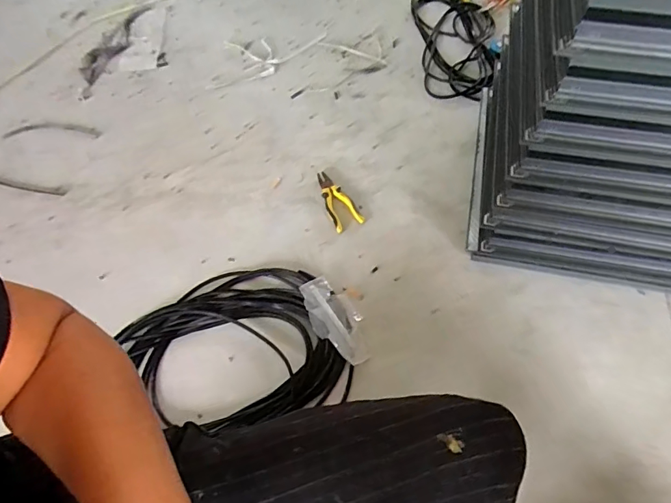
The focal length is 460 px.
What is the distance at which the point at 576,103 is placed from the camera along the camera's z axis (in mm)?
644

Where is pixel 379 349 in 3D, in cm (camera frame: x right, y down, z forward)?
(9.1, 20.2, 95.1)

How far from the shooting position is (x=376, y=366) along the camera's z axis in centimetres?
92.5

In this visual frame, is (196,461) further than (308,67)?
No

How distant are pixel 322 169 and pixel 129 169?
0.494 metres

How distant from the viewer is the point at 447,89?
1349 millimetres

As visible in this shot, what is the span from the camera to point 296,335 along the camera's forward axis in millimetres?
973

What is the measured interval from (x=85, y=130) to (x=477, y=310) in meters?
1.093

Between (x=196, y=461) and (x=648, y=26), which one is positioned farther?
(x=648, y=26)

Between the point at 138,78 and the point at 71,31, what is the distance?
13.84 inches

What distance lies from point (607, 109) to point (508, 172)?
0.180 metres

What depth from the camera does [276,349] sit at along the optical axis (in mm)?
962

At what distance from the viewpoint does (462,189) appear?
3.678 feet

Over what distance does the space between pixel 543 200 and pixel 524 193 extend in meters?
0.042

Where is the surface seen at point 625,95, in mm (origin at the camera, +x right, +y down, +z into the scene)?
(403, -217, 622)

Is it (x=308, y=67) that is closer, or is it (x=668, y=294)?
(x=668, y=294)

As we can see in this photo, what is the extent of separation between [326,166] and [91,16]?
857 millimetres

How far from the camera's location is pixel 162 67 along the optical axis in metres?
1.408

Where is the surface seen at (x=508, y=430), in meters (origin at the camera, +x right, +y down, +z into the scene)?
(0.149, 0.153, 0.389)

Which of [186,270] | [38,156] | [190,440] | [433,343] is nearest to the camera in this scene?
[190,440]

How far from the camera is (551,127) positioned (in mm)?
691

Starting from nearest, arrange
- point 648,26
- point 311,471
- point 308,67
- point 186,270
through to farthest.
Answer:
point 311,471
point 648,26
point 186,270
point 308,67

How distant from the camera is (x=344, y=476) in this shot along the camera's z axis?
0.365 metres
